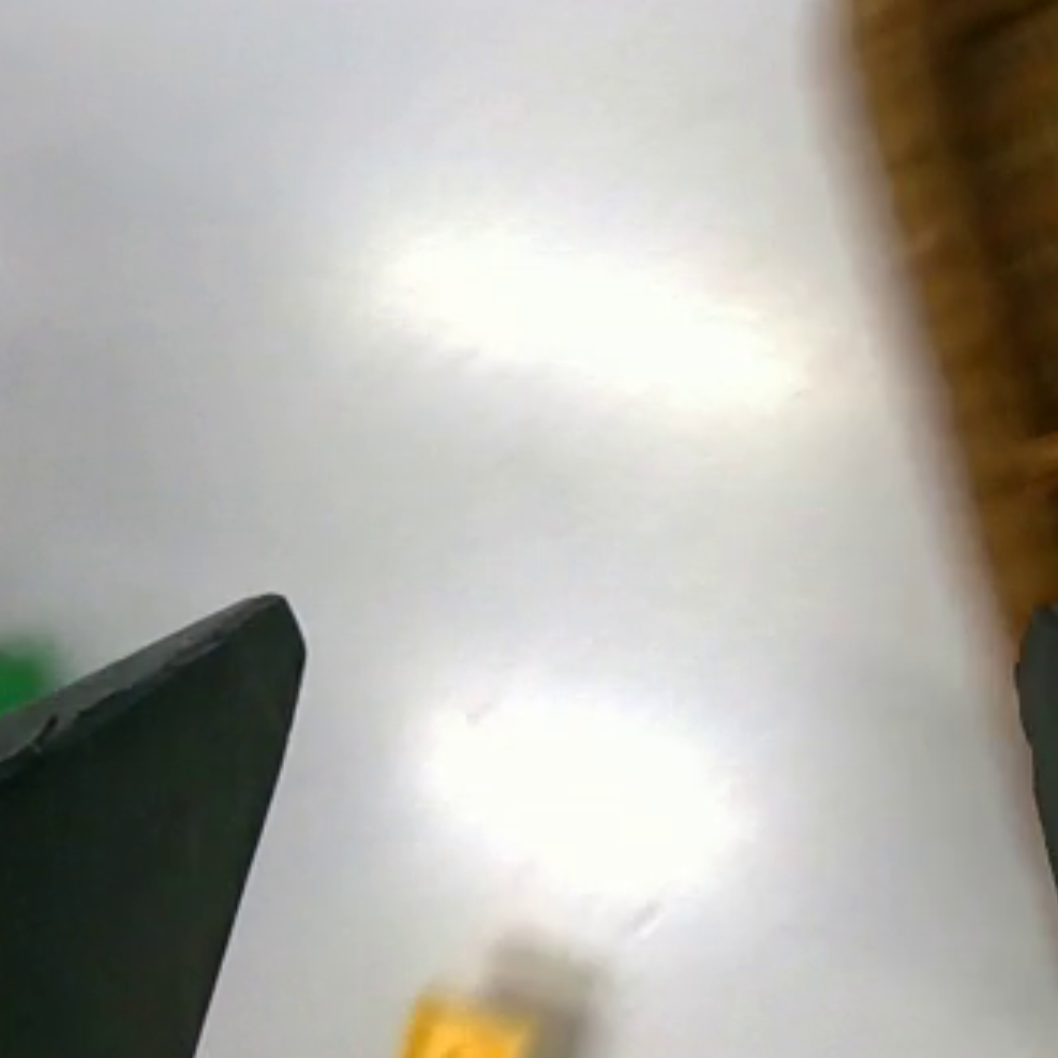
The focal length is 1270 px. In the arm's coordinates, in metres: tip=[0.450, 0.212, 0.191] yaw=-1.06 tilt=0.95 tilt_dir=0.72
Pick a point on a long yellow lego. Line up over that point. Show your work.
Long yellow lego: pixel (461, 1053)
Where the gripper would land: (879, 578)
Gap right in the picture ≈ -0.103 m
Gap up in the picture ≈ -0.121 m
Picture right, in the arm's axes = (cos(yaw), sin(yaw)) = (cos(-1.06), sin(-1.06)) = (0.489, -0.872)
Picture up, in the arm's axes = (-sin(yaw), cos(yaw)) = (0.872, 0.489)
Move = gap right · picture right + gap up · picture up = -0.103 · (0.489, -0.872) + (-0.121) · (0.872, 0.489) = (-0.156, 0.031) m
Target = tip + move = (0.450, 0.212) + (-0.156, 0.031) = (0.294, 0.243) m
Distance to move = √((-0.156)² + 0.031²) = 0.159 m
Lined up to begin with (within 0.02 m)? 0.159 ≥ 0.02, so no
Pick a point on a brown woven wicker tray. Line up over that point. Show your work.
Brown woven wicker tray: pixel (1017, 146)
Where the gripper would land: (879, 578)
Gap right in the picture ≈ 0.035 m
Gap up in the picture ≈ 0.103 m
Picture right, in the arm's axes = (cos(yaw), sin(yaw)) = (cos(-1.06), sin(-1.06)) = (0.489, -0.872)
Picture up, in the arm's axes = (-sin(yaw), cos(yaw)) = (0.872, 0.489)
Move = gap right · picture right + gap up · picture up = 0.035 · (0.489, -0.872) + 0.103 · (0.872, 0.489) = (0.107, 0.020) m
Target = tip + move = (0.450, 0.212) + (0.107, 0.020) = (0.557, 0.232) m
Distance to move = √(0.107² + 0.020²) = 0.109 m
Lined up to begin with (within 0.02 m)? 0.109 ≥ 0.02, so no
